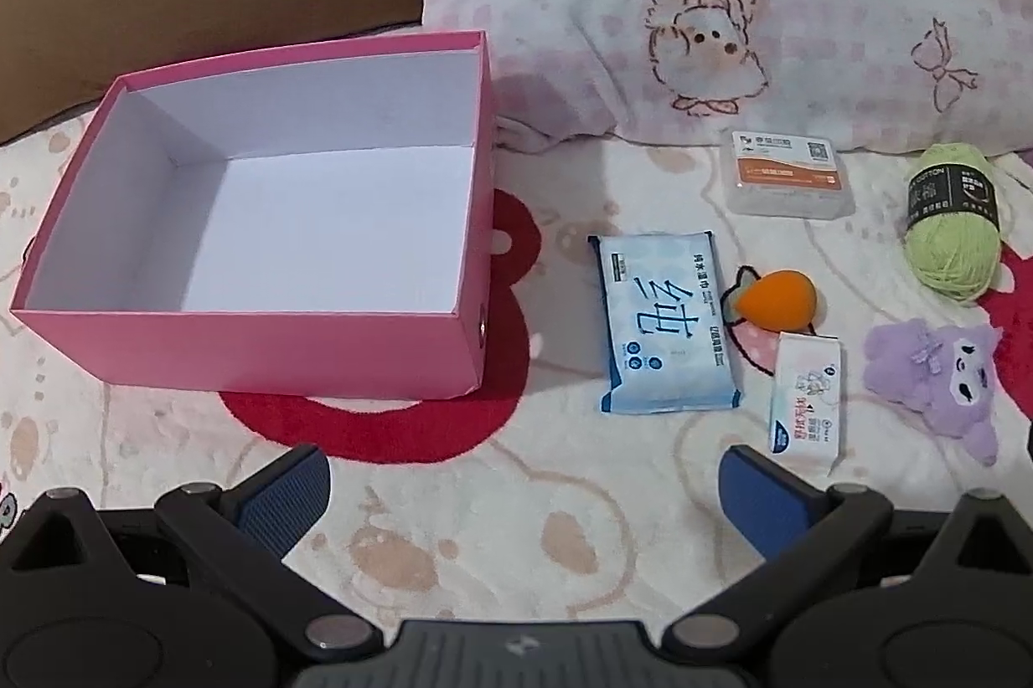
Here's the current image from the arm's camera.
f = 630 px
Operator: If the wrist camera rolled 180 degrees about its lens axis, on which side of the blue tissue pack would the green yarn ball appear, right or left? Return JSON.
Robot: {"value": "left"}
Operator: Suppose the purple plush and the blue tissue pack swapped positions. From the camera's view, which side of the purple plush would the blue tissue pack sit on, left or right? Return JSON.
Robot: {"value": "right"}
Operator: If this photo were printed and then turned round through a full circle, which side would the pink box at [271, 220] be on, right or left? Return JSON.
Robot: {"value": "left"}
